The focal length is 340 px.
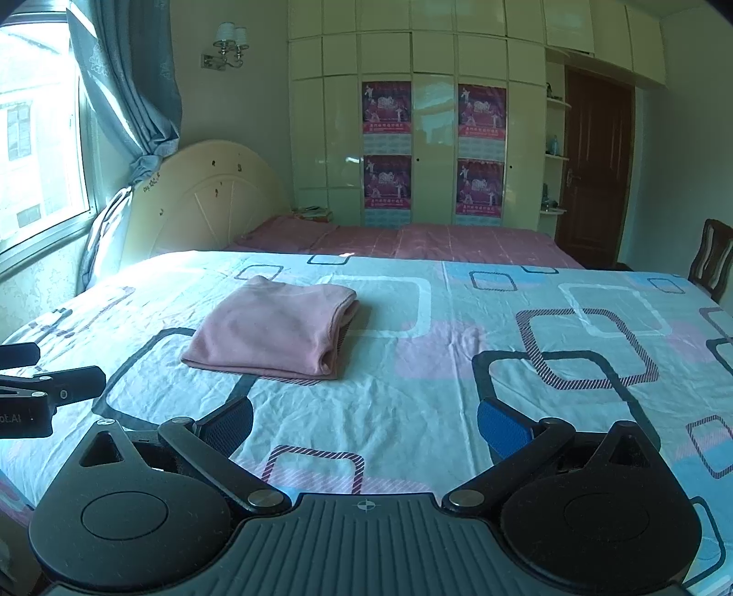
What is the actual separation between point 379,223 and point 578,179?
7.366 feet

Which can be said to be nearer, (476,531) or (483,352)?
(476,531)

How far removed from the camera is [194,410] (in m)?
0.430

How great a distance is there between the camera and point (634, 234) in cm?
253.0

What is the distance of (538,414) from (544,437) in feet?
1.361

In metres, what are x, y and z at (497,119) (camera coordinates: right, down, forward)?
(1.088, -1.654, 2.360)

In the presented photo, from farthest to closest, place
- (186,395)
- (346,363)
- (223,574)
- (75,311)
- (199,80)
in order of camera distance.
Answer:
(199,80), (75,311), (346,363), (186,395), (223,574)

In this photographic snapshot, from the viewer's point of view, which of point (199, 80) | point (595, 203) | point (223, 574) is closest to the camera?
point (223, 574)

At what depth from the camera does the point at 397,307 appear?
0.699 m

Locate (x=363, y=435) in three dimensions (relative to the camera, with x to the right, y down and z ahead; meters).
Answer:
(-0.006, 0.151, 0.420)

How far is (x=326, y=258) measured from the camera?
929mm

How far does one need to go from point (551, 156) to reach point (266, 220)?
8.740 ft

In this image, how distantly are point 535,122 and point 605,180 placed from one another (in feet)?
4.221

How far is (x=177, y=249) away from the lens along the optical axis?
134.9 cm

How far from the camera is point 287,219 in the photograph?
2.291m

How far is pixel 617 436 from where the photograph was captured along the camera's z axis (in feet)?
0.223

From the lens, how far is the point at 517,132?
2.400 m

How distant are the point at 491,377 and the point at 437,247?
1.316m

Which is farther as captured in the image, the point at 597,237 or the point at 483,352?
the point at 597,237

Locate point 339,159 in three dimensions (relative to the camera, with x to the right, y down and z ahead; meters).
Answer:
(-0.234, -1.323, 2.632)

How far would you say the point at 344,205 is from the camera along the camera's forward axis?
2828 millimetres

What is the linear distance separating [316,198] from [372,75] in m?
1.182

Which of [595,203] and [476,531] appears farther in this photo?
[595,203]
